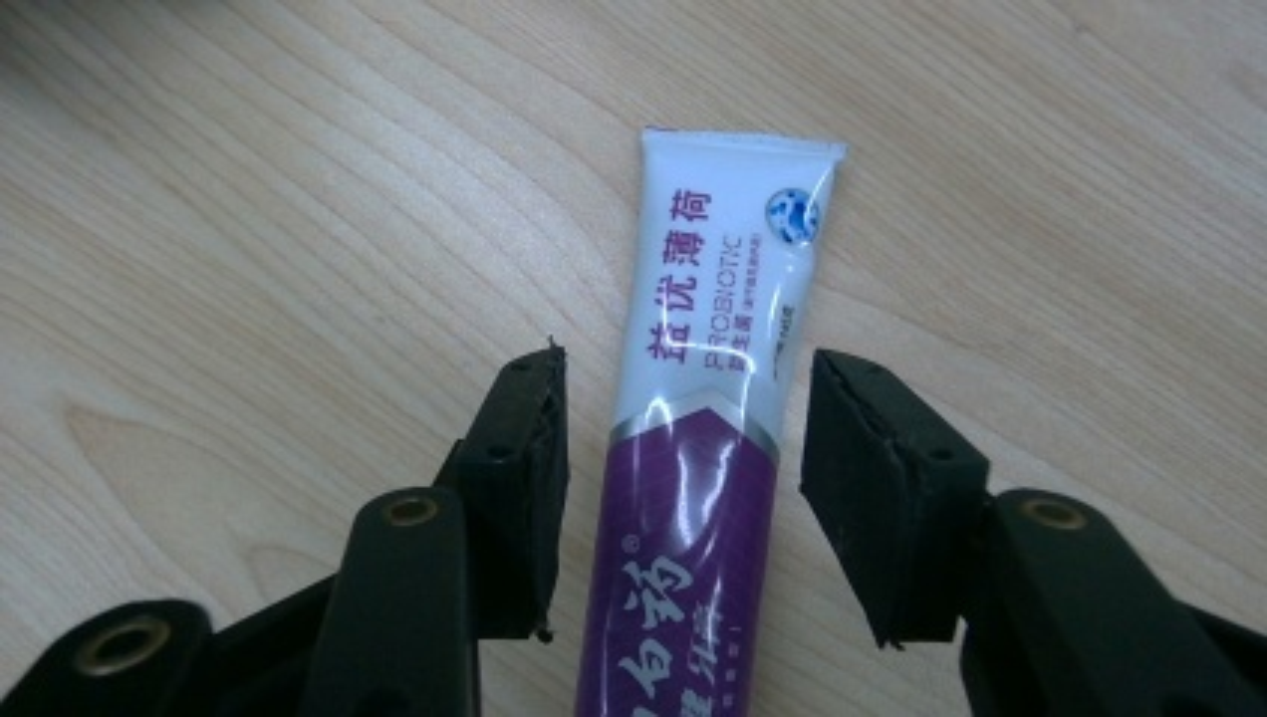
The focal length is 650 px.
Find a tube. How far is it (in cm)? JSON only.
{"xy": [736, 186], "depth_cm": 14.1}
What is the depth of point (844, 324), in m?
0.15
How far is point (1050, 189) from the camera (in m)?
0.15
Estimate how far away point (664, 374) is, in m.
0.13
